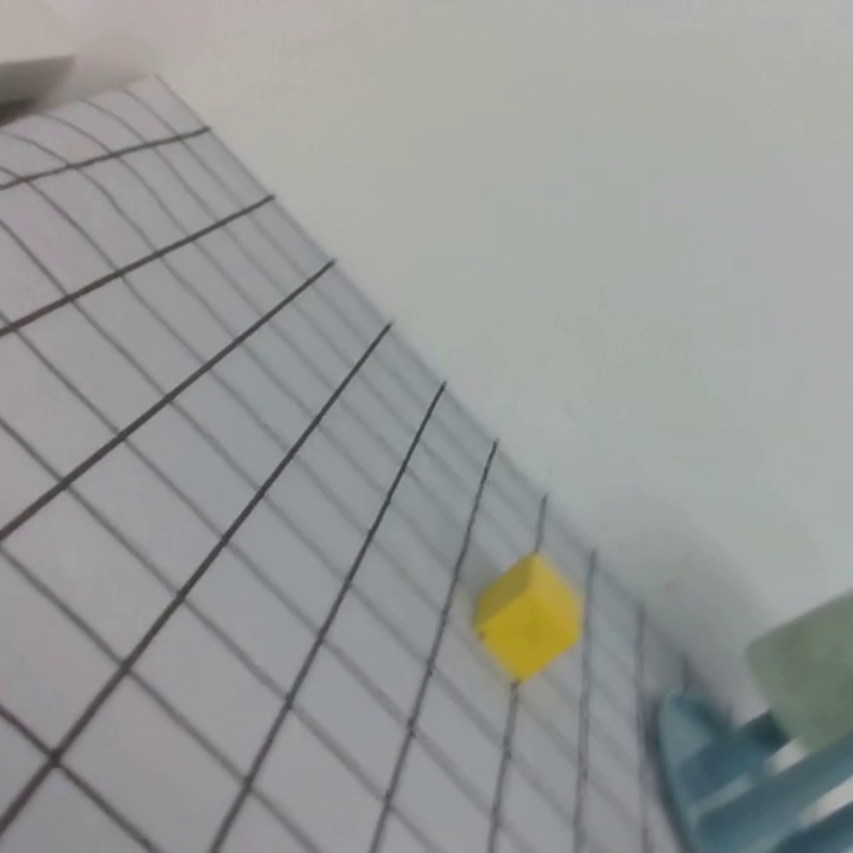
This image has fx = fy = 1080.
Operator: is the yellow cube thinner than 78 millimeters across
Robot: yes
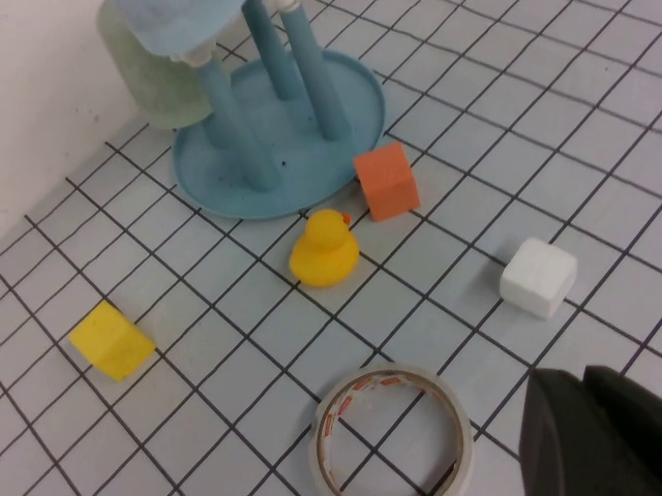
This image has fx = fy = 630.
Operator: is the orange cube at column 387, row 180 thinner than 20 millimeters across
Robot: no
